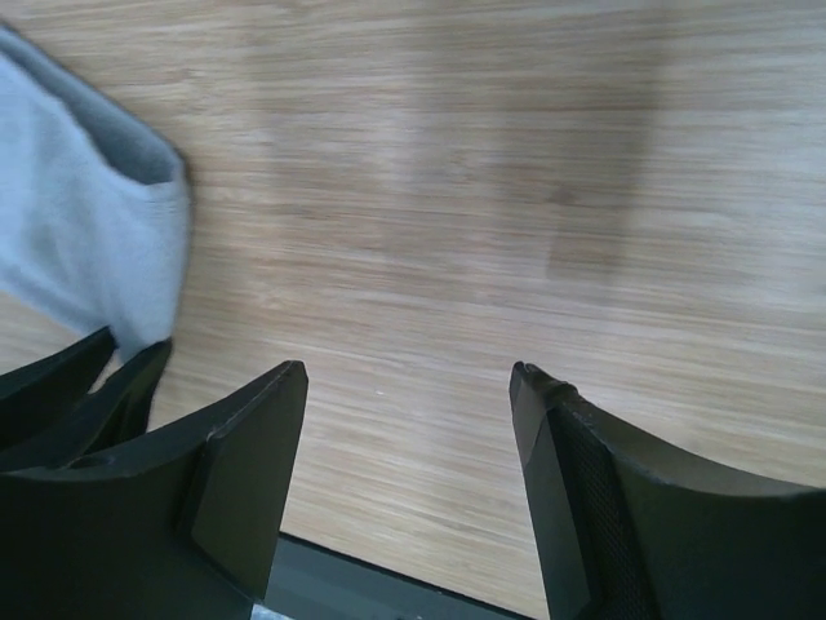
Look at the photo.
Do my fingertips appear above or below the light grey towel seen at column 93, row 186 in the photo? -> Below.
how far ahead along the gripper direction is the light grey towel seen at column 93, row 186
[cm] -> 9.4 cm.
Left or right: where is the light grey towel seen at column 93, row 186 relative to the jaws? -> Left.
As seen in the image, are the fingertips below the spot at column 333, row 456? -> No.
